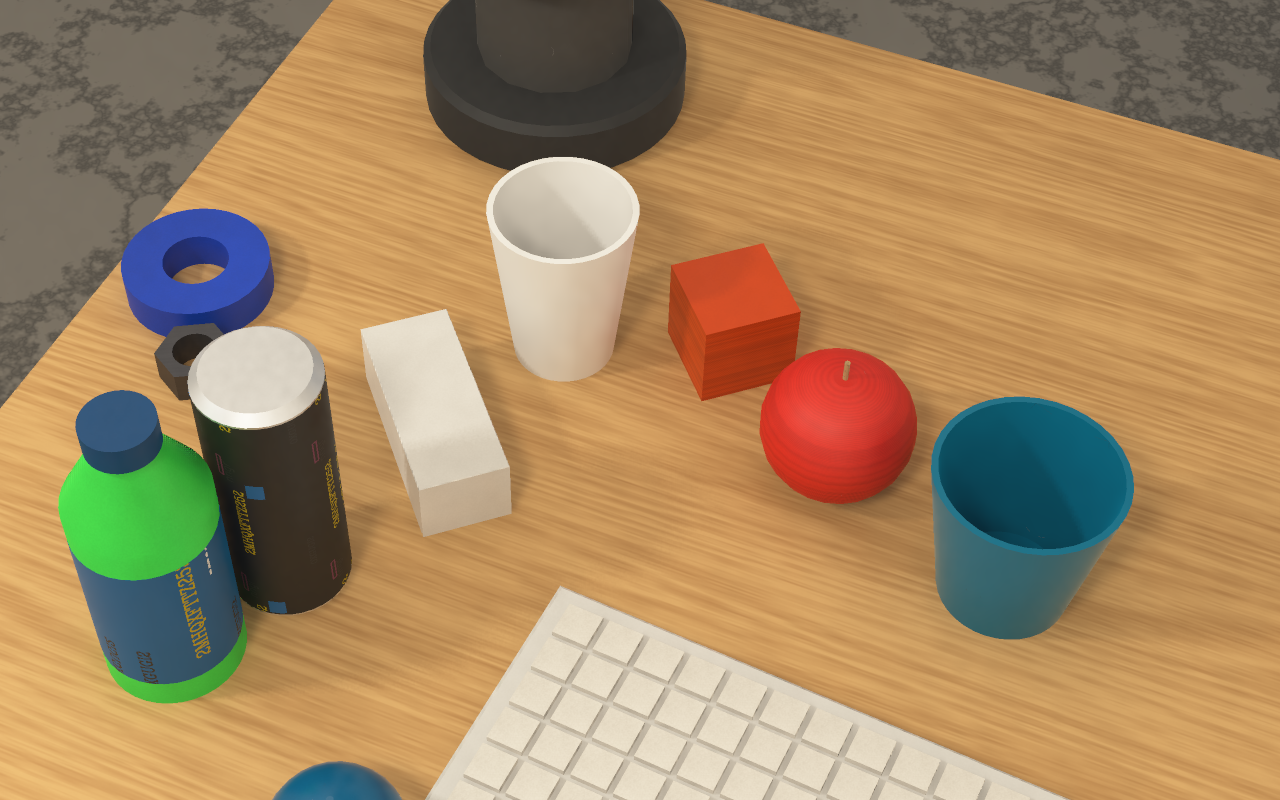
[request] Guess how far the block at x=436, y=423 is from the lens. (Unit: inches) Return JSON.
[reply] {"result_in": 35.6}
[request] How much farther away does the cup at x=1026, y=501 sit than the bottle at x=151, y=553? (Unit: inches) Return JSON.
[reply] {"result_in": 5.0}
[request] What's the depth of the cube at x=732, y=320 in this frame? (Unit: inches) Return JSON.
[reply] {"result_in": 36.7}
[request] The cup at x=1026, y=501 and the cube at x=732, y=320: distance? (Unit: inches) Return JSON.
[reply] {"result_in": 6.1}
[request] Straight-line distance, pixel x=942, y=468 to pixel x=563, y=435? (Unit: inches) Return JSON.
[reply] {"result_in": 7.4}
